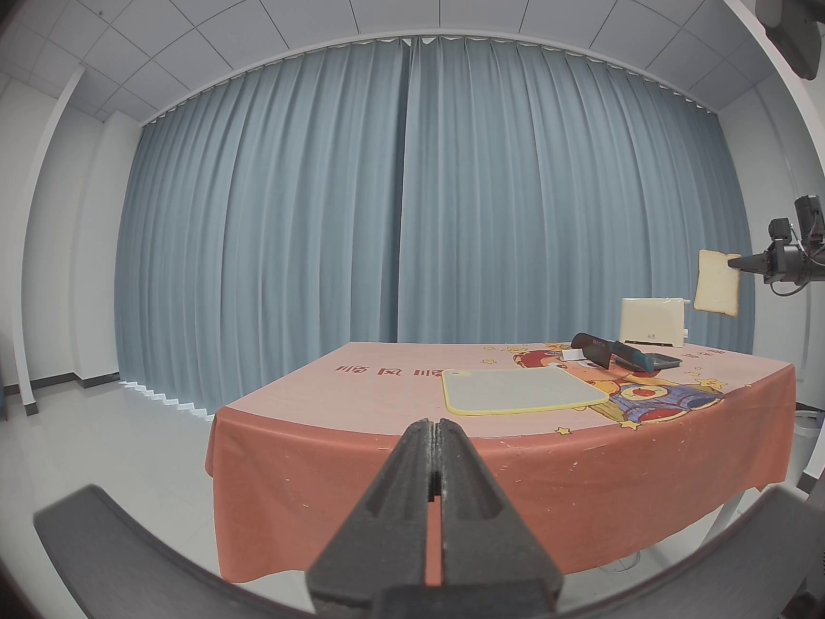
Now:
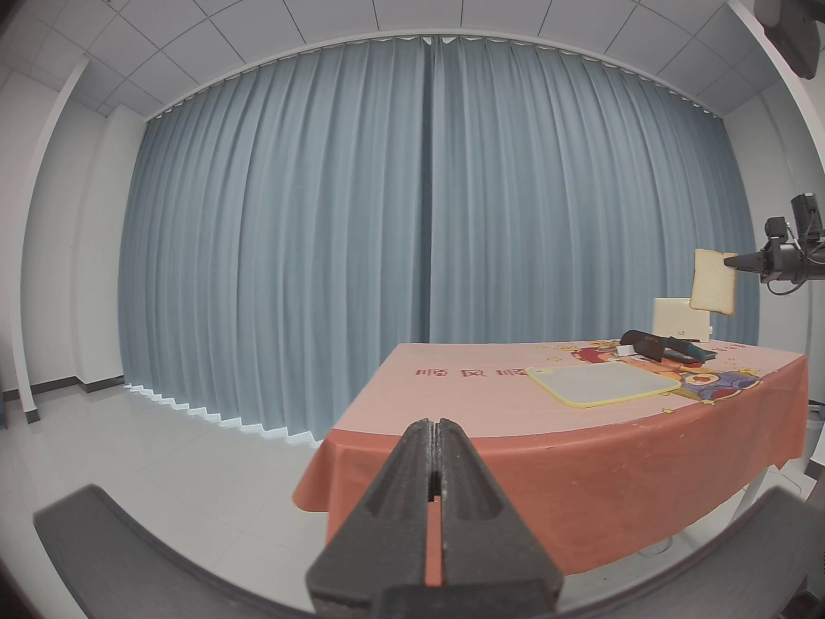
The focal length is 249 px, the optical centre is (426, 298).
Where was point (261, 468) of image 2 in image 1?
hidden
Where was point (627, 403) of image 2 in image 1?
[523, 416]
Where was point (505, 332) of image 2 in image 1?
[474, 333]
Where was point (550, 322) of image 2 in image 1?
[523, 323]
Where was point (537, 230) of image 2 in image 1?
[510, 230]
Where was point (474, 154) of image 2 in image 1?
[447, 155]
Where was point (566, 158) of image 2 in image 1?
[543, 156]
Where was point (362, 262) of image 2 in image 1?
[335, 263]
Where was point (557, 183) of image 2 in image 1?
[533, 182]
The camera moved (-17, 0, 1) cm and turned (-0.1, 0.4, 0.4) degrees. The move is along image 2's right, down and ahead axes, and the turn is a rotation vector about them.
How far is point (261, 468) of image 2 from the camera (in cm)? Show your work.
In image 1: hidden, so can't triangulate
Depth ≈ 102.9 cm
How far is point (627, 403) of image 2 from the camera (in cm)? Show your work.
In image 1: (523, 416)
Lens distortion: too large to triangulate
Depth ≈ 29.3 cm
